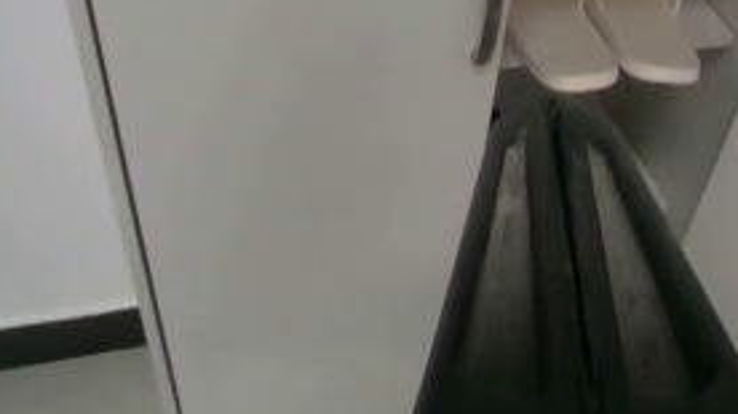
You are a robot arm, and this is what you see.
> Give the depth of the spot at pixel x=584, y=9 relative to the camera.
Around 71.2cm.
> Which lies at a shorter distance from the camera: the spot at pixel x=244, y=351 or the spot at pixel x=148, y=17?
The spot at pixel x=148, y=17, by the look of it.
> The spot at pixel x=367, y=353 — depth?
I'd say 80.6cm.
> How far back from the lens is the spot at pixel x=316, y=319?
Somewhere near 74.7cm.
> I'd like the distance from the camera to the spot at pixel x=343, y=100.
57.9cm from the camera.
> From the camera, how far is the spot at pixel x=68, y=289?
108.9cm.
